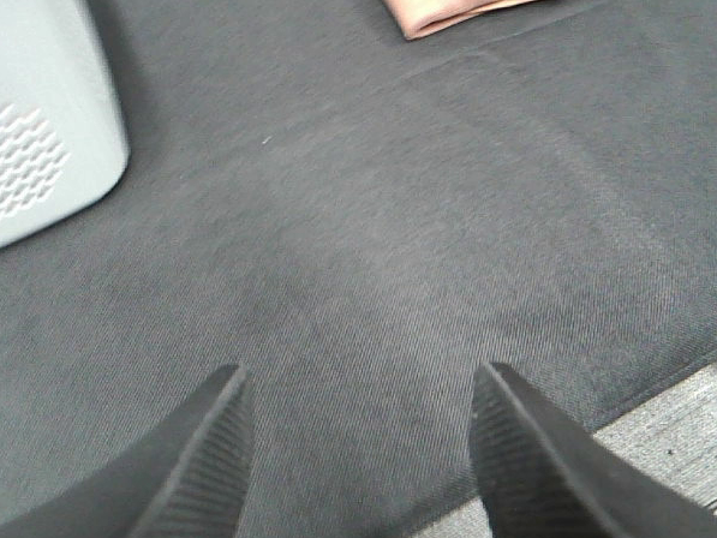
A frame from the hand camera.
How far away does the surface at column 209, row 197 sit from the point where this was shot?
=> approximately 422 millimetres
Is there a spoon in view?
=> No, there is no spoon in view.
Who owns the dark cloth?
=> Can't tell from the photo.
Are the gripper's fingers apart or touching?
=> The gripper's fingers are apart.
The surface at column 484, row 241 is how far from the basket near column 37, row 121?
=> approximately 282 millimetres
